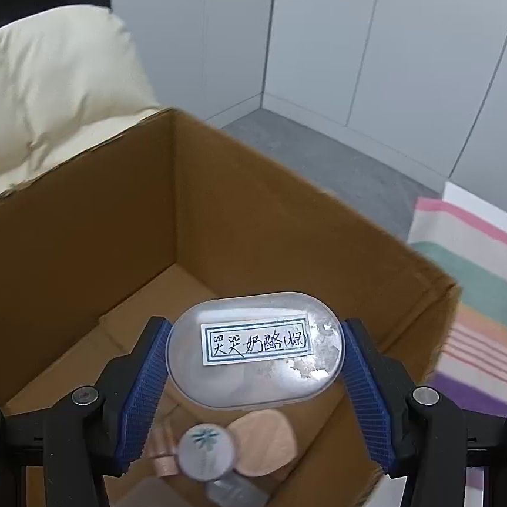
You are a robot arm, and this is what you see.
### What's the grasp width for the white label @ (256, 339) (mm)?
13 mm

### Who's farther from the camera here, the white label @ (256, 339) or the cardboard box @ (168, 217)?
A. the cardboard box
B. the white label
A

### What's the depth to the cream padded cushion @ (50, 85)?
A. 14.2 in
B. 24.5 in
A

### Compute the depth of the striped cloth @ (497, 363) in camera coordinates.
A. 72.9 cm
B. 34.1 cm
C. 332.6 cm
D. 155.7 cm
B

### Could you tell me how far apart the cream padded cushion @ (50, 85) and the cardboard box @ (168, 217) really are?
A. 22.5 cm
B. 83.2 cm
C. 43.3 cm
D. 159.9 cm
A

